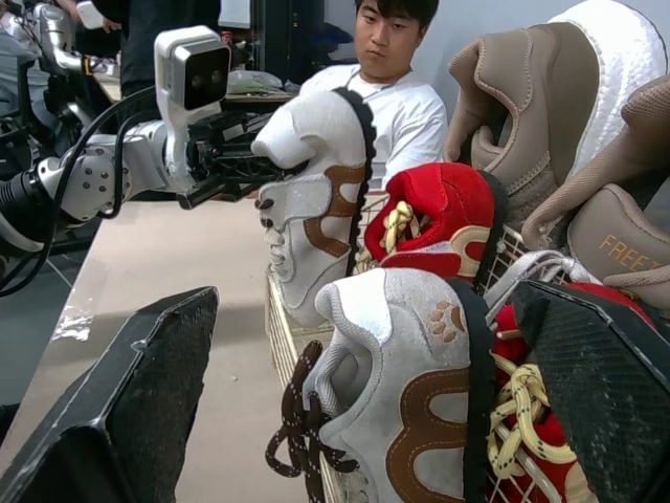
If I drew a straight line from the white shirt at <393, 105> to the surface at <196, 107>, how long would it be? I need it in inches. My estimate is 30.7 in.
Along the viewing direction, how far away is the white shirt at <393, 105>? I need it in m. Approximately 0.987 m.
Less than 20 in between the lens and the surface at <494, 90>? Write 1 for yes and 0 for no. 1
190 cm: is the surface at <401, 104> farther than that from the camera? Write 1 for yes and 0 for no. 0
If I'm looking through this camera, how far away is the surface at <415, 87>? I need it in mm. Maybe 1001 mm.
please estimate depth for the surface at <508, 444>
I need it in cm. About 15.4 cm.
